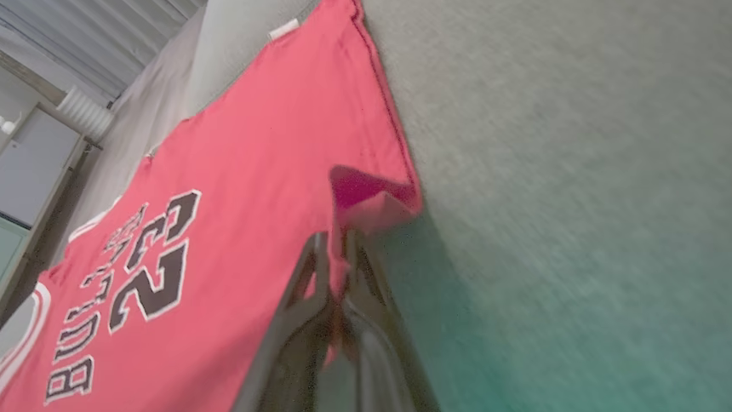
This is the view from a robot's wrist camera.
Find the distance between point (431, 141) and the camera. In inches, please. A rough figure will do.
7 inches
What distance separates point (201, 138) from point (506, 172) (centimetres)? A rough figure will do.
26 centimetres
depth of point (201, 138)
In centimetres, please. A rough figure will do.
33 centimetres
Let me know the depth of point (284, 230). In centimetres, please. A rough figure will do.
18 centimetres
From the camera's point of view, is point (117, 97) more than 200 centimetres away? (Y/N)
Y
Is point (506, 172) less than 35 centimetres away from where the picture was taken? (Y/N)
Y
